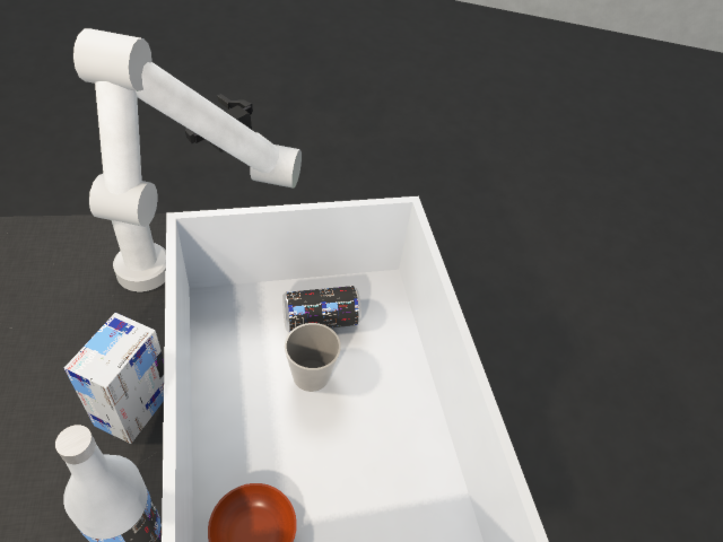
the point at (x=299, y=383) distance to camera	36 inches
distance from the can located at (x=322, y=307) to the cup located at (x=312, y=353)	3 inches
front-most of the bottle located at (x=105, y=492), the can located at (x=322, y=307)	the bottle
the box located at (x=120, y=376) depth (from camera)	30 inches
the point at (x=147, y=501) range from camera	26 inches
